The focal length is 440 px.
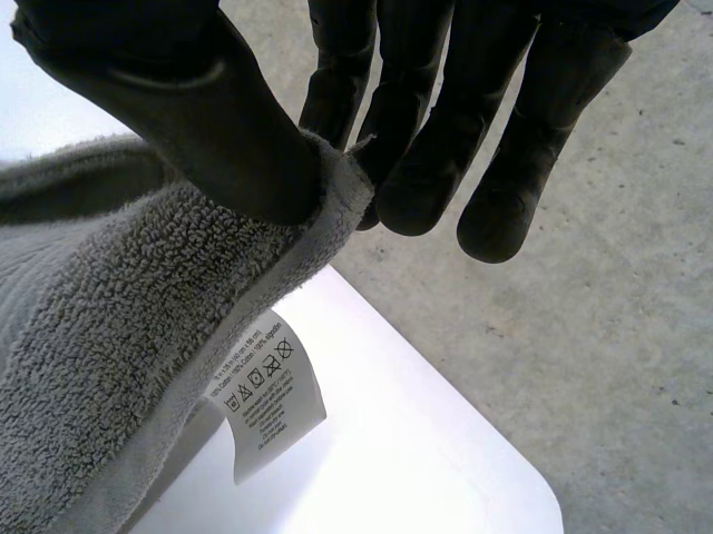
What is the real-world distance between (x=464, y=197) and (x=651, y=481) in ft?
1.556

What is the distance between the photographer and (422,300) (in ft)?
2.246

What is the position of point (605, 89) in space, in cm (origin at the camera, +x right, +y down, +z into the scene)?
(32.4, -22.3, 55.7)

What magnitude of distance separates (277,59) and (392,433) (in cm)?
59.1

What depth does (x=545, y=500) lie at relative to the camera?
0.600 metres

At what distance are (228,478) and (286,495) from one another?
4.8cm

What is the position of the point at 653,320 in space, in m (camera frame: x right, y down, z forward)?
(0.399, 0.077, 0.576)

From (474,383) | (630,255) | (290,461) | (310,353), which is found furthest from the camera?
(474,383)

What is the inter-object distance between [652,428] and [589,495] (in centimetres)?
13.7

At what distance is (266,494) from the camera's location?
31.8 centimetres

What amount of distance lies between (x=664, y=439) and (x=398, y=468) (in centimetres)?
41.1

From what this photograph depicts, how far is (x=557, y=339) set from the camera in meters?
0.622

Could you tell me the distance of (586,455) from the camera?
631 mm

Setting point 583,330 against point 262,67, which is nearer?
point 583,330

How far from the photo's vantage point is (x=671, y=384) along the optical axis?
580 millimetres

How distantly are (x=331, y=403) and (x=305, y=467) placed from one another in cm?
9.1

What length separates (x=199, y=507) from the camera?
279 millimetres

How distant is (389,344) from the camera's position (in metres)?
0.646

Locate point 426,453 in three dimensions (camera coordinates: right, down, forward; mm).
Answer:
(82, 213, 489)

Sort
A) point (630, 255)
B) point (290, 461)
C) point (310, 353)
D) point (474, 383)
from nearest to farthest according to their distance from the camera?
point (290, 461) < point (310, 353) < point (630, 255) < point (474, 383)

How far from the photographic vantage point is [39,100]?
517 mm

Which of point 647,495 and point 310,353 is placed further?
point 647,495
